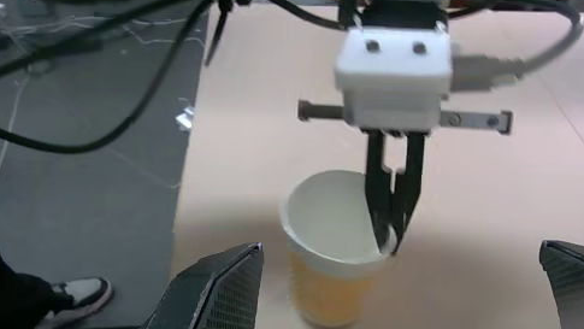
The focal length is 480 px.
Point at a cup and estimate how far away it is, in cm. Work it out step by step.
Position in the image: (337, 260)
Edges: (289, 254), (395, 240)
Size in pixels = √((395 - 289)² + (254 - 240)²) = 107 px
Real size ≈ 6.1 cm
Depth = focal length × real size / size in pixels = 480 × 6.1 / 107 = 27.4 cm
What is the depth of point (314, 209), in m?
0.29
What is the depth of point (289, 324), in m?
0.32
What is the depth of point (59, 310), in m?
1.13
